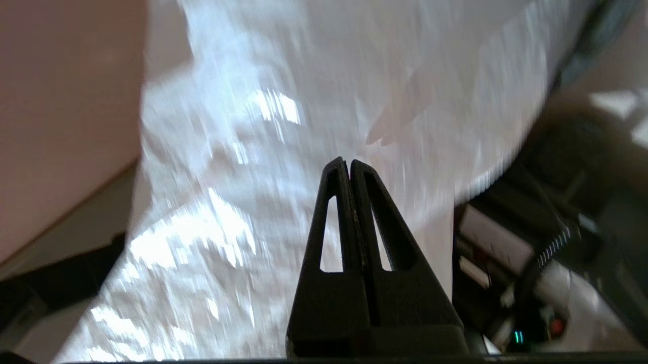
Prompt: Estimate depth: the point at (476, 243). Give it in mm. Leave out the unit.
Response: 497

Prompt: distance from camera to the point at (548, 255) in mm? Leave out the unit.
Response: 393

Prompt: From where this photo was taken, how far away is the point at (518, 229) in mm? Leave out the unit.
Response: 413

Prompt: Please report the distance between the lens and the point at (555, 308). Give it in mm. Leave out the unit.
Response: 448

Prompt: Which is nearer to the camera, would you say: the point at (492, 235) or the point at (597, 292)?
Response: point at (597, 292)

